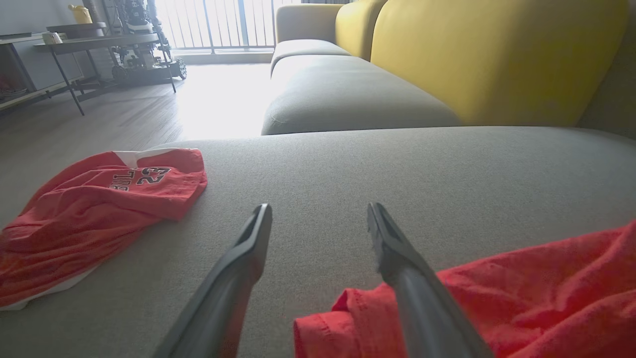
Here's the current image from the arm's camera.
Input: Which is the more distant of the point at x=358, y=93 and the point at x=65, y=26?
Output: point at x=65, y=26
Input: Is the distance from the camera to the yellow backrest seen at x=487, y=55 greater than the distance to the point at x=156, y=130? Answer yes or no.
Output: no
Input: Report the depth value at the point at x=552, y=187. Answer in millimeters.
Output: 293
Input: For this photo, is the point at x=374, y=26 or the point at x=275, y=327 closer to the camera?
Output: point at x=275, y=327
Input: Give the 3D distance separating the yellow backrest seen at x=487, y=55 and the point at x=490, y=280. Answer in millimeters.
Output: 661
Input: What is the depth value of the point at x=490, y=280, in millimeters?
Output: 175
